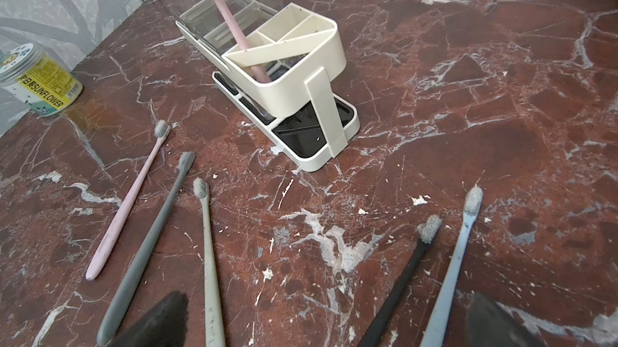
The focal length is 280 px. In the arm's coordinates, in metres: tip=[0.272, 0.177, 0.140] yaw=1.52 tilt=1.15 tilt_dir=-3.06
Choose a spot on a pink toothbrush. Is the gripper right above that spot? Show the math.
Pink toothbrush: at (231, 21)
Where the gripper would land: (374, 345)
Error right in the picture ~ -0.076 m
Error up in the picture ~ 0.187 m
Picture right, in the arm's axes = (cos(yaw), sin(yaw)) = (cos(1.52), sin(1.52)) = (0.051, 0.999)
Picture up, in the arm's axes = (-sin(yaw), cos(yaw)) = (-0.999, 0.051)
Move = error right * picture right + error up * picture up = -0.076 * (0.051, 0.999) + 0.187 * (-0.999, 0.051) = (-0.191, -0.066) m
Goal = tip + move = (0.272, 0.177) + (-0.191, -0.066) = (0.081, 0.111) m
Distance to move = sqrt((-0.191)**2 + (-0.066)**2) = 0.202 m
Lined up (within 0.02 m)? 0.202 >= 0.02, so no
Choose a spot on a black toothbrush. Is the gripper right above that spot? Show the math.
Black toothbrush: at (387, 303)
Where the gripper would land: (374, 345)
Error right in the picture ~ 0.012 m
Error up in the picture ~ 0.023 m
Picture right, in the arm's axes = (cos(yaw), sin(yaw)) = (cos(1.52), sin(1.52)) = (0.051, 0.999)
Picture up, in the arm's axes = (-sin(yaw), cos(yaw)) = (-0.999, 0.051)
Move = error right * picture right + error up * picture up = 0.012 * (0.051, 0.999) + 0.023 * (-0.999, 0.051) = (-0.022, 0.013) m
Goal = tip + move = (0.272, 0.177) + (-0.022, 0.013) = (0.250, 0.190) m
Distance to move = sqrt((-0.022)**2 + 0.013**2) = 0.026 m
Lined up (within 0.02 m)? 0.026 >= 0.02, so no
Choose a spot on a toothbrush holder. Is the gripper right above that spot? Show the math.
Toothbrush holder: at (322, 52)
Where the gripper would land: (374, 345)
Error right in the picture ~ -0.009 m
Error up in the picture ~ 0.166 m
Picture right, in the arm's axes = (cos(yaw), sin(yaw)) = (cos(1.52), sin(1.52)) = (0.051, 0.999)
Picture up, in the arm's axes = (-sin(yaw), cos(yaw)) = (-0.999, 0.051)
Move = error right * picture right + error up * picture up = -0.009 * (0.051, 0.999) + 0.166 * (-0.999, 0.051) = (-0.166, -0.001) m
Goal = tip + move = (0.272, 0.177) + (-0.166, -0.001) = (0.106, 0.176) m
Distance to move = sqrt((-0.166)**2 + (-0.001)**2) = 0.166 m
Lined up (within 0.02 m)? 0.166 >= 0.02, so no
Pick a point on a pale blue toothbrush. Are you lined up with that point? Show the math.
Pale blue toothbrush: at (448, 281)
Where the gripper would land: (374, 345)
Error right in the picture ~ 0.056 m
Error up in the picture ~ 0.034 m
Picture right, in the arm's axes = (cos(yaw), sin(yaw)) = (cos(1.52), sin(1.52)) = (0.051, 0.999)
Picture up, in the arm's axes = (-sin(yaw), cos(yaw)) = (-0.999, 0.051)
Move = error right * picture right + error up * picture up = 0.056 * (0.051, 0.999) + 0.034 * (-0.999, 0.051) = (-0.031, 0.058) m
Goal = tip + move = (0.272, 0.177) + (-0.031, 0.058) = (0.241, 0.235) m
Distance to move = sqrt((-0.031)**2 + 0.058**2) = 0.066 m
Lined up (within 0.02 m)? 0.066 >= 0.02, so no
